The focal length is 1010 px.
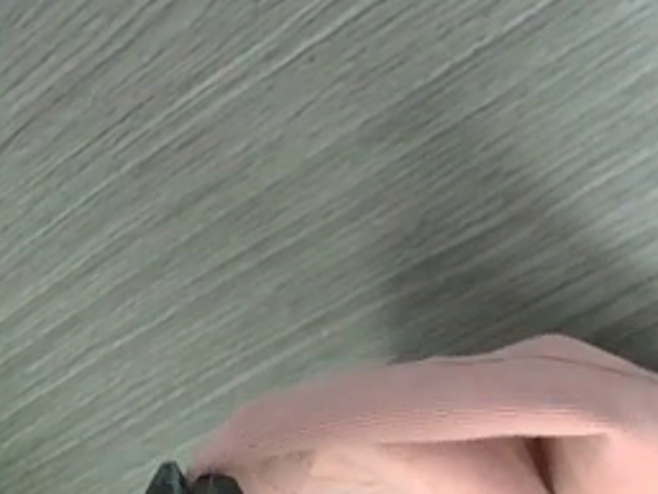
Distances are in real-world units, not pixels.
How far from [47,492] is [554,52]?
20.6cm

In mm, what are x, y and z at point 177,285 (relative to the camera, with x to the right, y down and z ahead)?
(-43, 11, 285)

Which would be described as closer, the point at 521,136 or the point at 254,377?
the point at 521,136

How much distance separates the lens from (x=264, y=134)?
266 mm

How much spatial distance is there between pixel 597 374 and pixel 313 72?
0.100 m

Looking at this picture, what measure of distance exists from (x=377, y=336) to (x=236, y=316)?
0.040m

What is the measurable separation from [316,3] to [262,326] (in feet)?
0.286

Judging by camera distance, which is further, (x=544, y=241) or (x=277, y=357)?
(x=277, y=357)

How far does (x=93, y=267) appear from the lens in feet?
0.953

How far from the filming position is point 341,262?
27.0 centimetres

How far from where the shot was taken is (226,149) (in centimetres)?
26.9

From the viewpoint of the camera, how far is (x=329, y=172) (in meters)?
0.264

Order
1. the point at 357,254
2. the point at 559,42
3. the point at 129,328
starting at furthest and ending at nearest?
the point at 129,328
the point at 357,254
the point at 559,42

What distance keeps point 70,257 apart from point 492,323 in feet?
0.401

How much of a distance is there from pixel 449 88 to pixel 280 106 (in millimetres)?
43

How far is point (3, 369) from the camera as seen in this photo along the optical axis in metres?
0.310

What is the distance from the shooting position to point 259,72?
0.858 ft

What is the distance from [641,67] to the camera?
239mm

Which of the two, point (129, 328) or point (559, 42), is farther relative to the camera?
point (129, 328)

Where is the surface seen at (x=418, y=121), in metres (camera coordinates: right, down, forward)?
(0.021, -0.030, 0.255)

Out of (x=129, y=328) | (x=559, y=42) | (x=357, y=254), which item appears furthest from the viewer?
(x=129, y=328)

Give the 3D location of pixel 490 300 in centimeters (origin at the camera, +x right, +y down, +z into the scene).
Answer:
(4.1, 1.4, 26.3)

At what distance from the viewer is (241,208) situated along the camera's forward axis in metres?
0.273
